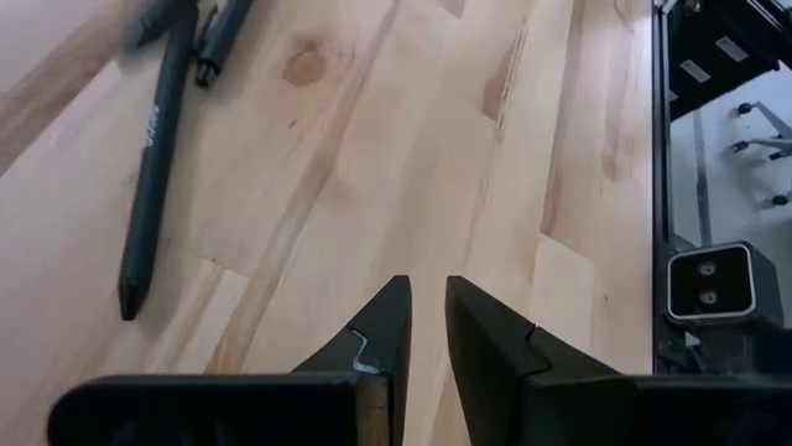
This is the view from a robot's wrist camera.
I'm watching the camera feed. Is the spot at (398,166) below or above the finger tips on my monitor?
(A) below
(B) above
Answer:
B
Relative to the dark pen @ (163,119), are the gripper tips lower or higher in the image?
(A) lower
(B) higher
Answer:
A
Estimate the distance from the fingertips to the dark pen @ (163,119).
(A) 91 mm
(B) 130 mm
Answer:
B
